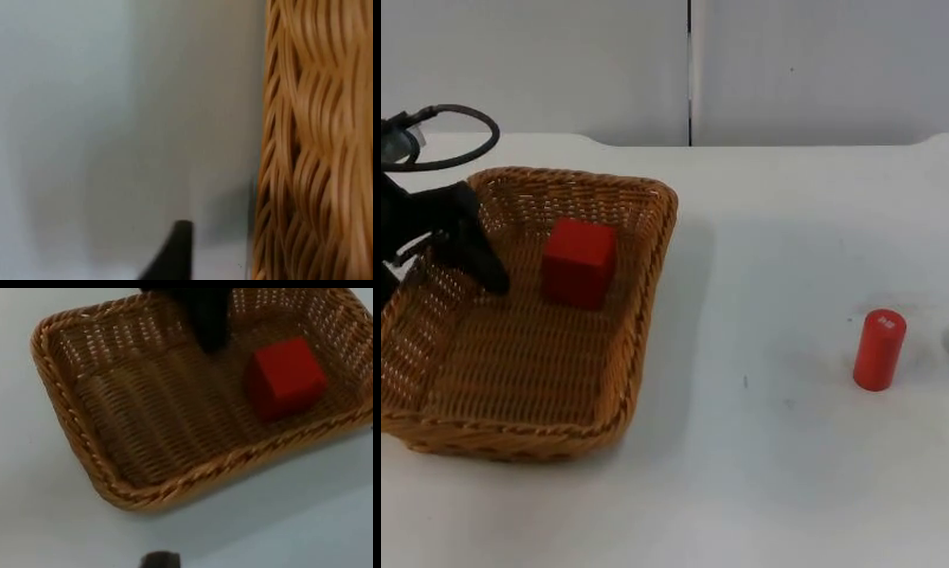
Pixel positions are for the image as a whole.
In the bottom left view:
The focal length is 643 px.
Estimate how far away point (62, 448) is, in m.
0.550
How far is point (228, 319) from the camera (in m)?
0.627
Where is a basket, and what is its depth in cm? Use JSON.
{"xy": [125, 486], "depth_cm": 47.2}
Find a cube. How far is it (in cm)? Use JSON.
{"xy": [285, 378], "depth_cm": 53.8}
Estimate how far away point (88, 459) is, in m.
0.477
